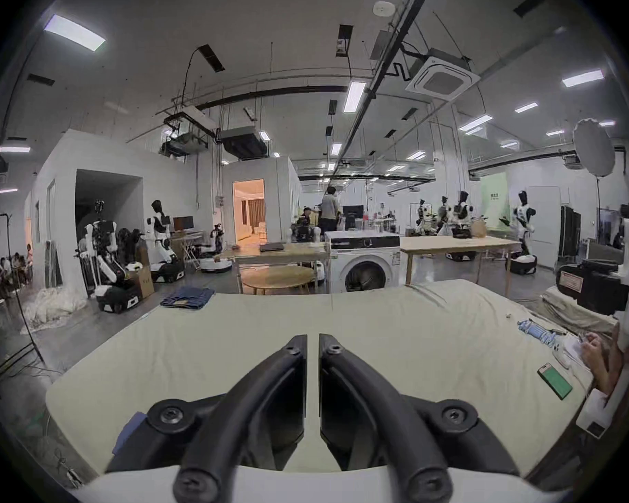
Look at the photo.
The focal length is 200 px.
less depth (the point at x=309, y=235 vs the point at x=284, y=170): the point at x=309, y=235
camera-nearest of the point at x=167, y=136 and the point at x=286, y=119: the point at x=167, y=136
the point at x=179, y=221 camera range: 14.5 ft
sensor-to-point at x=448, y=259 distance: 12.8 ft
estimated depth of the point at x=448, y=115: 15.8 ft
